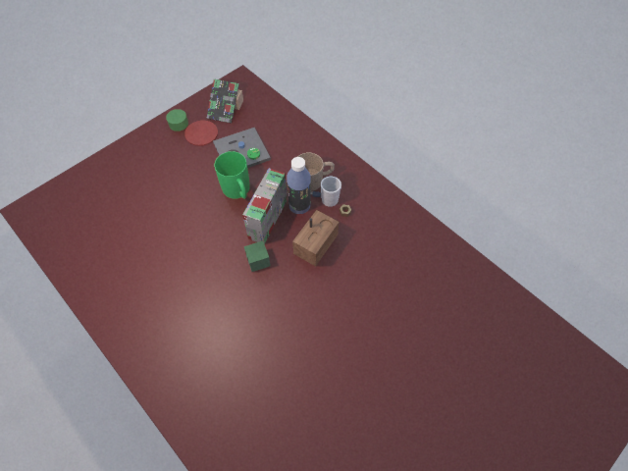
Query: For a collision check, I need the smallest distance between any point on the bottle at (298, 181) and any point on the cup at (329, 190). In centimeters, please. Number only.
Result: 2.6
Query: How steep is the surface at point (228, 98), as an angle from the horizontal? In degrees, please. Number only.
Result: 35
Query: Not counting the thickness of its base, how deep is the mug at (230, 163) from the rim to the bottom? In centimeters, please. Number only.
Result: 8.9
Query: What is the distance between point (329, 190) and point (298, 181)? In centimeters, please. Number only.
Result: 14.9
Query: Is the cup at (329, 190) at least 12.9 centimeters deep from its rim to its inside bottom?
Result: no
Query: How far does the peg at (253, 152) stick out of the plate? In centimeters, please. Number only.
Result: 0.8
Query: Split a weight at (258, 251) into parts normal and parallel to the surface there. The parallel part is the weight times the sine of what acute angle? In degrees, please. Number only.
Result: 0
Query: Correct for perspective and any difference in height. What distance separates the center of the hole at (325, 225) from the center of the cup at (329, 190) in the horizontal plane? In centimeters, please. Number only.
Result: 11.3
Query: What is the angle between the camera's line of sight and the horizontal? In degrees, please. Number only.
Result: 60
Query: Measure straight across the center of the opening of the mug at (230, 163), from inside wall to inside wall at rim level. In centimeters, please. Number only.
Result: 7.4
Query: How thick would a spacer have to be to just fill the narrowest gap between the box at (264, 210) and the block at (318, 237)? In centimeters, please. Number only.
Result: 7.4
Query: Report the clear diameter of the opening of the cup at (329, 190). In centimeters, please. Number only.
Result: 4.3
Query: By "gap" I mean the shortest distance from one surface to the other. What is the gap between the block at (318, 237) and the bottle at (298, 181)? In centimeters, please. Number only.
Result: 4.0
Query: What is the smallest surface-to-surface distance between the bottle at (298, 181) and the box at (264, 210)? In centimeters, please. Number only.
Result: 0.8
